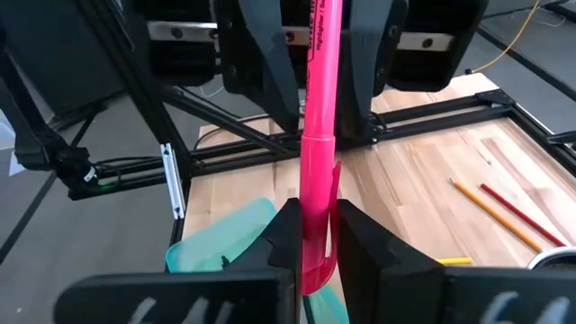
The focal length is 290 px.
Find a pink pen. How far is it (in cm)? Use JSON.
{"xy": [319, 176], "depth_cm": 9.9}
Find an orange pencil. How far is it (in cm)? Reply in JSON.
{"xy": [508, 225], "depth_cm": 47.0}
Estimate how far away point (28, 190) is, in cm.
211.4
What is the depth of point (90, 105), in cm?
280.0
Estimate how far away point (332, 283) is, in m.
0.45
